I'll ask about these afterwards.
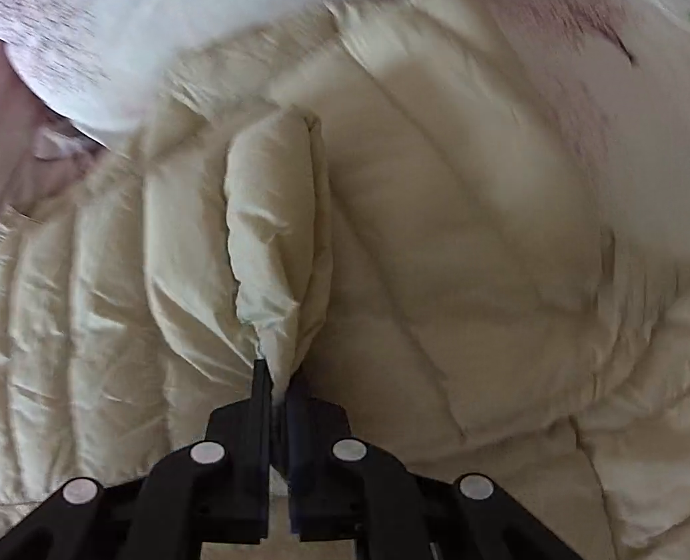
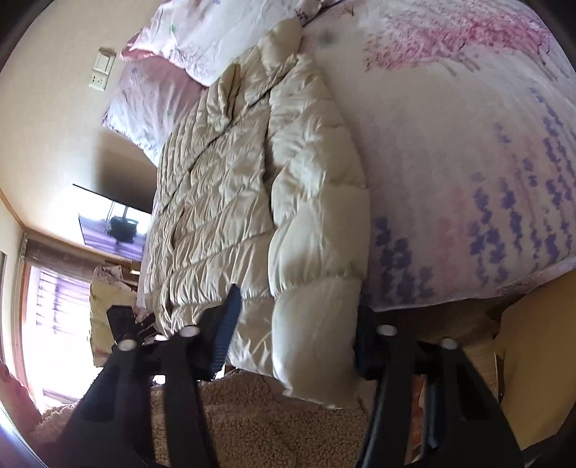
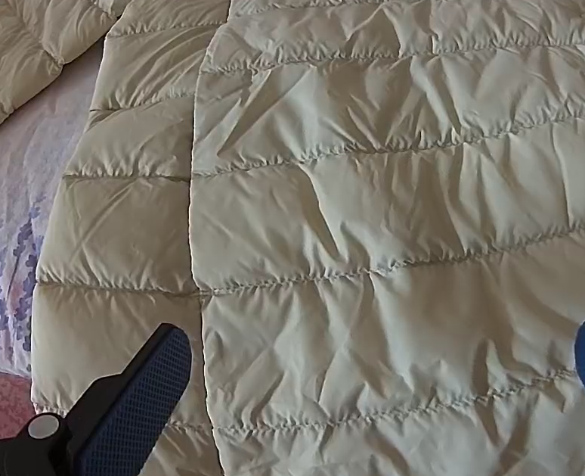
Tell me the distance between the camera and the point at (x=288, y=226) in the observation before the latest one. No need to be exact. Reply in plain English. Looks like 126 mm.
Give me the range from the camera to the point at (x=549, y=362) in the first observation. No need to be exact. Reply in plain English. The camera is 113 mm from the point at (x=549, y=362) in the first observation.
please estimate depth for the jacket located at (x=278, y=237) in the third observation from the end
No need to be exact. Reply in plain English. Maybe 116 mm.
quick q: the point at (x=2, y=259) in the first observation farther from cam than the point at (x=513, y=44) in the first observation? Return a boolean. False
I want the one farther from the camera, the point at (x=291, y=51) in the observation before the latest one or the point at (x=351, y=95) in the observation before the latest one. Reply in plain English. The more distant is the point at (x=291, y=51) in the observation before the latest one.
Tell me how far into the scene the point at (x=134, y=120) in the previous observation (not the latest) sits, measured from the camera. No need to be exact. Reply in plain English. It's 538 mm away.
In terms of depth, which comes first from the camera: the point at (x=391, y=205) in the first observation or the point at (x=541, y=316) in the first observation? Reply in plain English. It's the point at (x=541, y=316) in the first observation.
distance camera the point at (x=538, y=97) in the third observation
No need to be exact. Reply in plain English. Close to 151 mm.
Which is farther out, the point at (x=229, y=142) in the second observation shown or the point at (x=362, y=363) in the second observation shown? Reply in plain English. The point at (x=229, y=142) in the second observation shown is deeper.
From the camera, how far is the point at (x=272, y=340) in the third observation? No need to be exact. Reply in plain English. About 145 mm.
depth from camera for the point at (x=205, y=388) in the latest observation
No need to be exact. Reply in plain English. About 148 mm from the camera.
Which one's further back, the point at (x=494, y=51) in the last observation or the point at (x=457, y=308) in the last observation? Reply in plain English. The point at (x=494, y=51) in the last observation.
